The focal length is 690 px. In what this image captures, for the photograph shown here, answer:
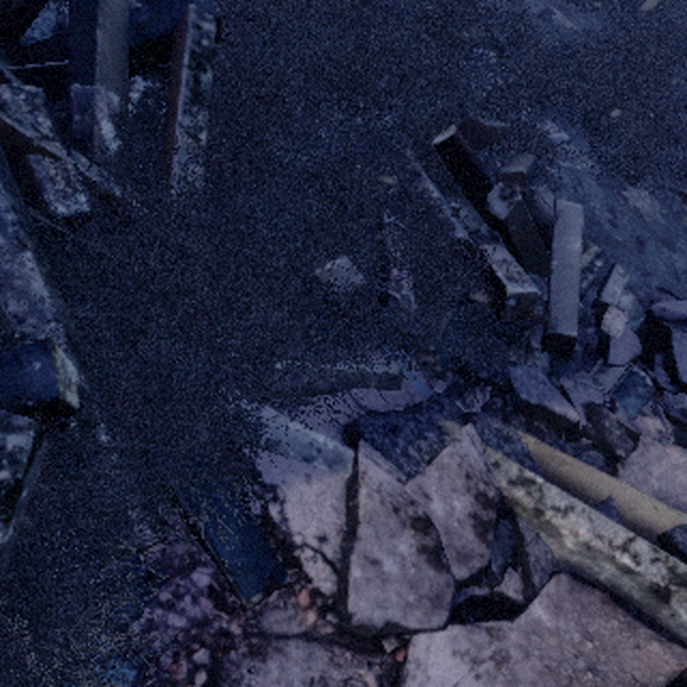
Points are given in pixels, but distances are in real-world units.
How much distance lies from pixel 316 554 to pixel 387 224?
6.51 feet

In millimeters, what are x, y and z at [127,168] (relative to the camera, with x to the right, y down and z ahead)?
(-1093, -856, 3576)

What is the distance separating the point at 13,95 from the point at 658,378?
4.07 meters

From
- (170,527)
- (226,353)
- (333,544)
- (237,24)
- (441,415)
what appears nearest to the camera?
(170,527)

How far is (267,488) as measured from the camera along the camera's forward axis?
9.13ft

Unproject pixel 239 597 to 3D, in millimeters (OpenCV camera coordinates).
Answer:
(-392, 956, 2459)

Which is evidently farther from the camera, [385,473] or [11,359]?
[385,473]

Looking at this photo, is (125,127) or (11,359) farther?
(125,127)

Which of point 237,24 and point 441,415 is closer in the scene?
point 441,415

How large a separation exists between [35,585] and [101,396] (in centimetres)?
72

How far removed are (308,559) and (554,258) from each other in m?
2.77

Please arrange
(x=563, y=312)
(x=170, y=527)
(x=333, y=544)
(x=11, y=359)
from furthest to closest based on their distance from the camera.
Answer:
1. (x=563, y=312)
2. (x=333, y=544)
3. (x=170, y=527)
4. (x=11, y=359)

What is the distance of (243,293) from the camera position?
3.10 m

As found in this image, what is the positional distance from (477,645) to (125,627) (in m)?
1.36

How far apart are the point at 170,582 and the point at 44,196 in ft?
5.71

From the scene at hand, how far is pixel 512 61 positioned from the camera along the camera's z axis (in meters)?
6.62

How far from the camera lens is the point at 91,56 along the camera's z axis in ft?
11.9

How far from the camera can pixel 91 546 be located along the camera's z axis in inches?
87.7

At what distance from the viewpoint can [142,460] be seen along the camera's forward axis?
8.59ft

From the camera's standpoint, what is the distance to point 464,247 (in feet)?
12.9

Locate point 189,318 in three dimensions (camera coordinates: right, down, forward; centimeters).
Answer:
(-66, -9, 297)

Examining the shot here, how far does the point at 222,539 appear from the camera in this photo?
7.83ft

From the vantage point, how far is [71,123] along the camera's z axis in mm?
3526
